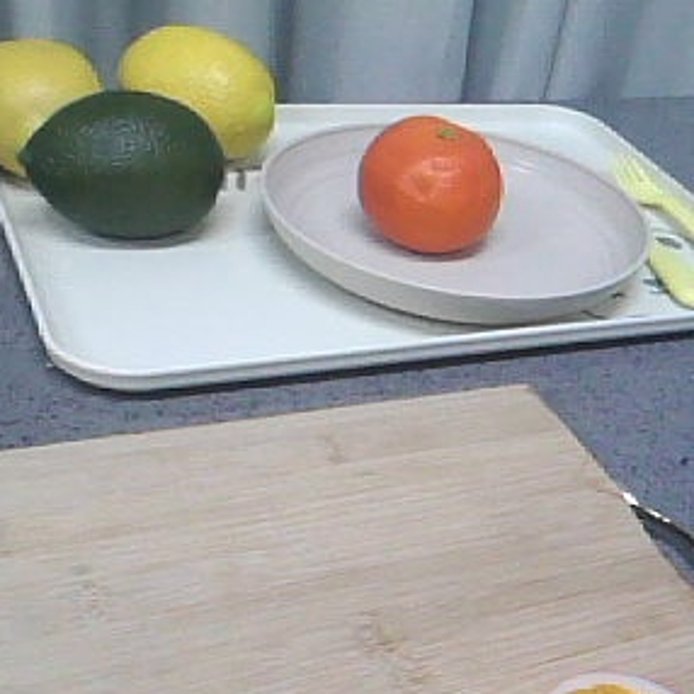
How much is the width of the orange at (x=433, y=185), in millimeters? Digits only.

70

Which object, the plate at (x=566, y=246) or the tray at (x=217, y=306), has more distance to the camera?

plate

